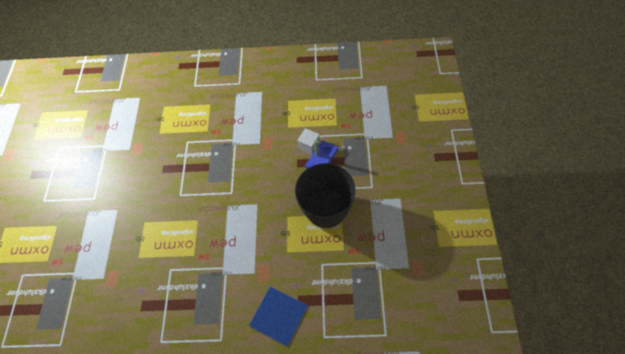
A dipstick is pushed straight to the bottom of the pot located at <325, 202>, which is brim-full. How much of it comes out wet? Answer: 98 millimetres
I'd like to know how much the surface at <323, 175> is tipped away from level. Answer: 81°
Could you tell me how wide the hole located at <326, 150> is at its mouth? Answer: 21 millimetres
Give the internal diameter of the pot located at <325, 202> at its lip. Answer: 127 millimetres
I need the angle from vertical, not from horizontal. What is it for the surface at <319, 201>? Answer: 90°
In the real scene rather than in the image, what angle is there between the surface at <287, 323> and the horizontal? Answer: 0°
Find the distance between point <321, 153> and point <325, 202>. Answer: 126 millimetres
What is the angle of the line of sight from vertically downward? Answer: 29°
